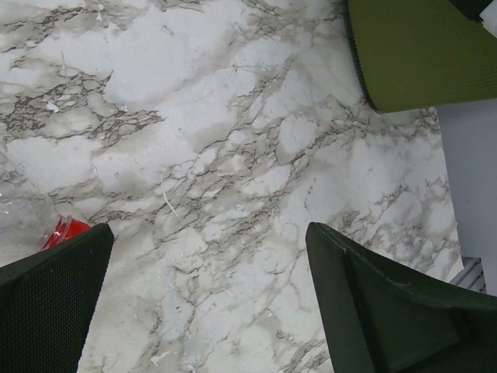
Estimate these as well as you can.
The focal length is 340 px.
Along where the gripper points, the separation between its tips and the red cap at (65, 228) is 3.9 centimetres.
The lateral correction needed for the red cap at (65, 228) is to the left.
